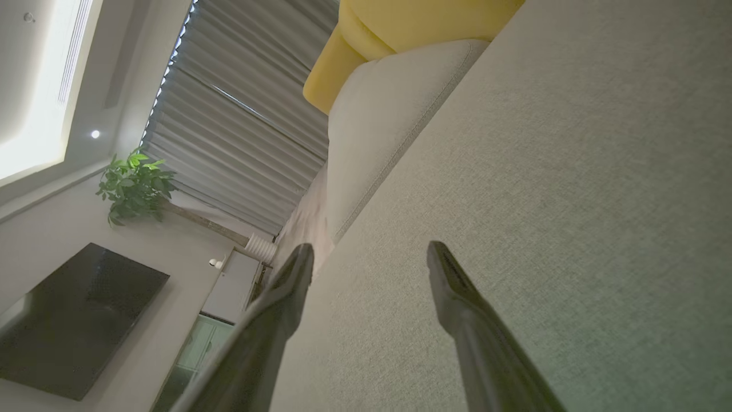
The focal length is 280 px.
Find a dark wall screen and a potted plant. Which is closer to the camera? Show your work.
Dark wall screen: at (75, 320), depth ≈ 191.1 cm
Potted plant: at (134, 186), depth ≈ 289.2 cm
Comparison: 191.1 < 289.2
Closer to the camera: dark wall screen
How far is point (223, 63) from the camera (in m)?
3.170
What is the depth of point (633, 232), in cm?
12.9
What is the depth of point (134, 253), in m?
2.681
